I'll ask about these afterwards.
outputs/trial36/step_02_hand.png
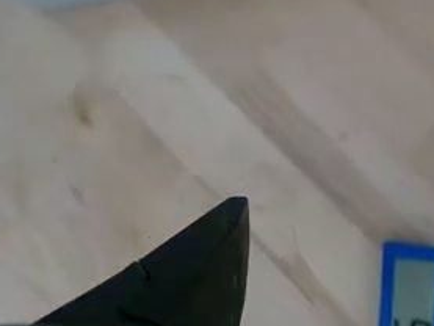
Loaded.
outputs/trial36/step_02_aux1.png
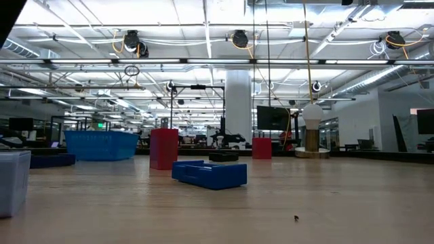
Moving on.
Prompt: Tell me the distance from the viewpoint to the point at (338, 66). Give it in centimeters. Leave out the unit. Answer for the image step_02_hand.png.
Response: 28.5

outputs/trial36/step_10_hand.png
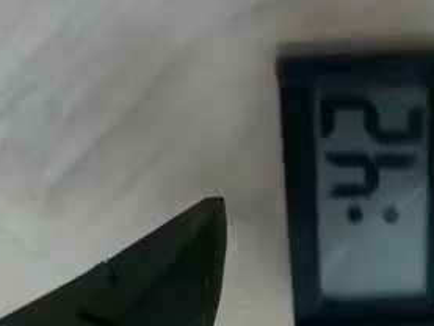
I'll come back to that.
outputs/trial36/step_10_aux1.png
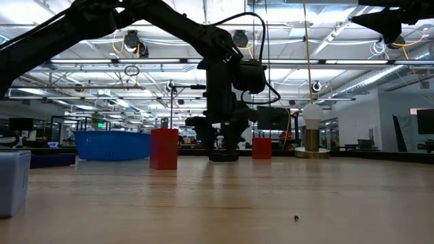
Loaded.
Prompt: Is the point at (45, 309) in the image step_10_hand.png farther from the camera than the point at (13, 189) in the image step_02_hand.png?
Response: No

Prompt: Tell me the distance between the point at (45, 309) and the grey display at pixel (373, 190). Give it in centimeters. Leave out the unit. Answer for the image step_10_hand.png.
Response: 6.1

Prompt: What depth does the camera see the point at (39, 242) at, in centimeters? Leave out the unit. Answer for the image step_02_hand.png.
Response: 33.5

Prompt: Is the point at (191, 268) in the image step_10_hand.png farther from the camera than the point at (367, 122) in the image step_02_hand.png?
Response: No

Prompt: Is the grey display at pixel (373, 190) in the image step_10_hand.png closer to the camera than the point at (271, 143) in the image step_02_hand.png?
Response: Yes

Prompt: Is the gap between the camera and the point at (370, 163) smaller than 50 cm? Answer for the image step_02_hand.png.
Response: Yes

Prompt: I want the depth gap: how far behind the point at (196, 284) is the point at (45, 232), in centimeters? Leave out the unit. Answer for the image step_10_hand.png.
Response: 4.0

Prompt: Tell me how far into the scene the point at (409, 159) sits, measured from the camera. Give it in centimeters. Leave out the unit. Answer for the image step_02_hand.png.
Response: 27.0

